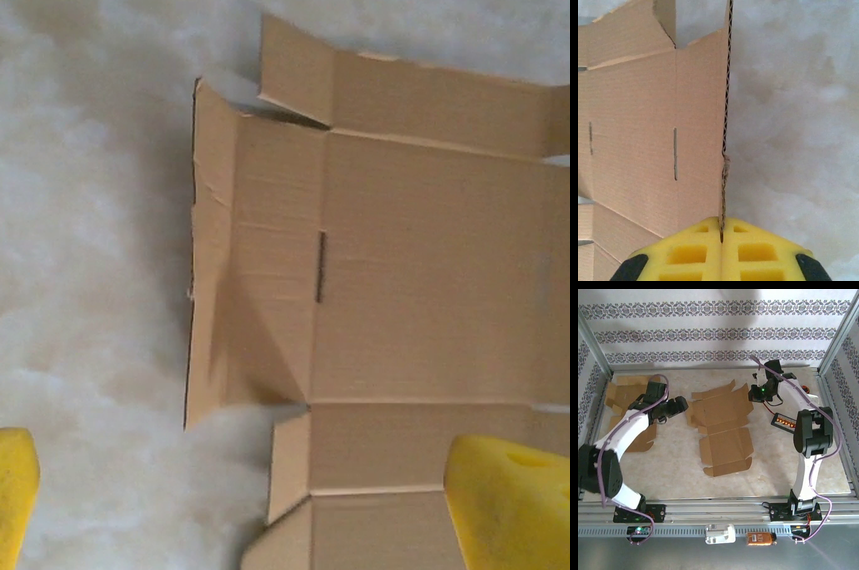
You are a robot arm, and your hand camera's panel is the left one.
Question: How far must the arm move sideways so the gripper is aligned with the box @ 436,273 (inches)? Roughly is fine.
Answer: right: 5 inches

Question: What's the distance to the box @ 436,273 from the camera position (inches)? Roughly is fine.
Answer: 12 inches

